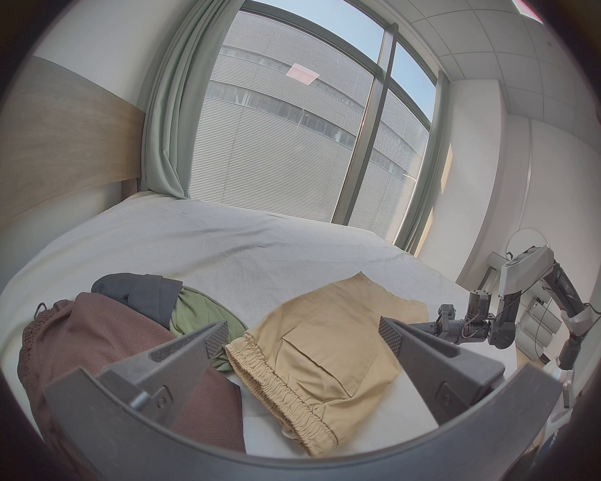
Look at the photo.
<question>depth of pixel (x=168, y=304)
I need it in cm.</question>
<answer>18.1</answer>
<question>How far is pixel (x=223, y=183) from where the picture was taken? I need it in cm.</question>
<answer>102.8</answer>
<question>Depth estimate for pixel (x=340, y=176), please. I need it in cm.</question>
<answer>141.8</answer>
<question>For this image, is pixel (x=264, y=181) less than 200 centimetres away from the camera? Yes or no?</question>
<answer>Yes</answer>
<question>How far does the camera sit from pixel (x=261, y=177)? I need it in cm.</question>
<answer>113.1</answer>
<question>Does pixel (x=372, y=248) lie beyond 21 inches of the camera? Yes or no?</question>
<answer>Yes</answer>
